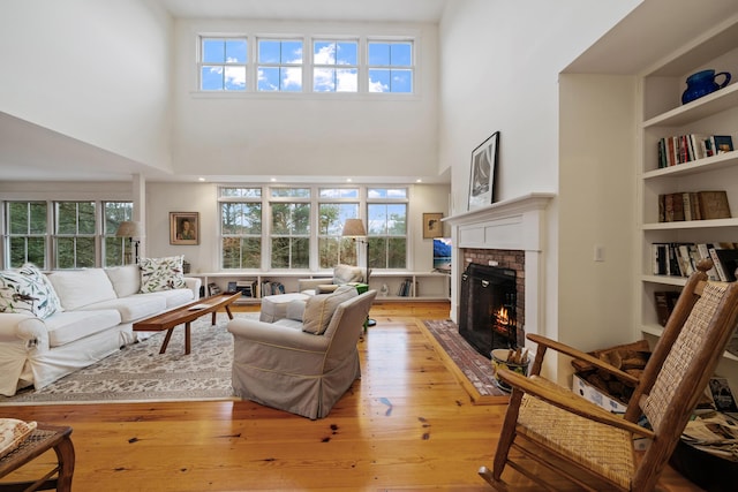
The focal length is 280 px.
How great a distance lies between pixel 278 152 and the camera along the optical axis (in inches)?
186

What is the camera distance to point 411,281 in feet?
17.7

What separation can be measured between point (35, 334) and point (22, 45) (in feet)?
8.71

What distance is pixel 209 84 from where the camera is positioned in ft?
15.8

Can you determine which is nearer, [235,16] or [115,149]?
[115,149]

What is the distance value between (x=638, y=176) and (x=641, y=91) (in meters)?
0.58

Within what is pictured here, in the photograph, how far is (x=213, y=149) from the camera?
469cm

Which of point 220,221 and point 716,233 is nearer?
point 716,233

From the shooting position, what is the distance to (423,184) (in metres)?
5.47

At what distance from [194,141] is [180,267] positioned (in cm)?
211

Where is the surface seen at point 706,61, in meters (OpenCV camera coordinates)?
(2.11, -1.15, 1.77)

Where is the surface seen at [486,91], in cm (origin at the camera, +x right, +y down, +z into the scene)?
(124, -164, 302)

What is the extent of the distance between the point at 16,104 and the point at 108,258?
3892 mm

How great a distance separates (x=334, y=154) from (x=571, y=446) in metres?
4.52

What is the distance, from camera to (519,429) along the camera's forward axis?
121 centimetres

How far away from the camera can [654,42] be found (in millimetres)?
1655

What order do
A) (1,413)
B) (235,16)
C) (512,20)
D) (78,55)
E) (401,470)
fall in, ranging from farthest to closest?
(235,16) → (78,55) → (512,20) → (1,413) → (401,470)

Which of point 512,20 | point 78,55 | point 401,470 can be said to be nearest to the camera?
point 401,470

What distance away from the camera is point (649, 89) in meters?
1.94

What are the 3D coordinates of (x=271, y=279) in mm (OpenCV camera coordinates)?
(-1848, 634, 5383)

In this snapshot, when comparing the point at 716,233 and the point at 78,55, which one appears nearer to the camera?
the point at 716,233

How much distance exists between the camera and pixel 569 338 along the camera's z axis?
2004 millimetres

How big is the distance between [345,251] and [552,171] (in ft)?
13.0
